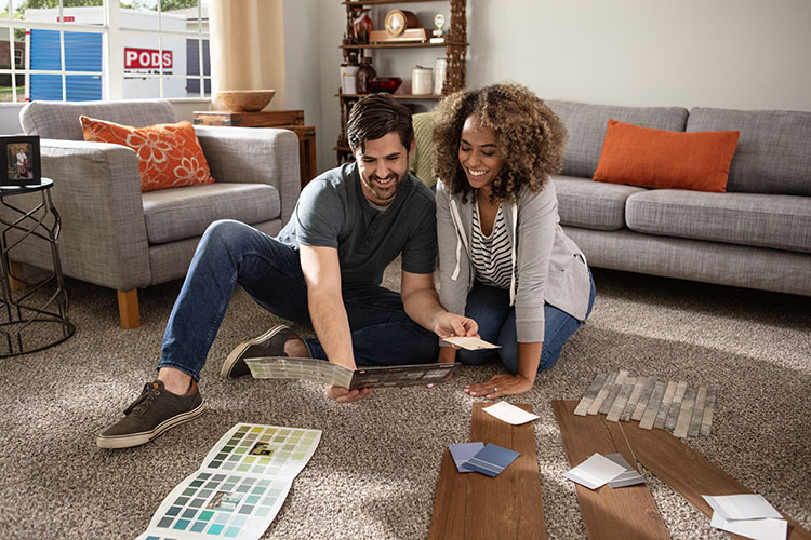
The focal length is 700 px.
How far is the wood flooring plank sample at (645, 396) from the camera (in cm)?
195.1
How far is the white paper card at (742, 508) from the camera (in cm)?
142.5
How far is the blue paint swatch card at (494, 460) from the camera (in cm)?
157.6
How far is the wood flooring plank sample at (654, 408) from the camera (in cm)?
189.4
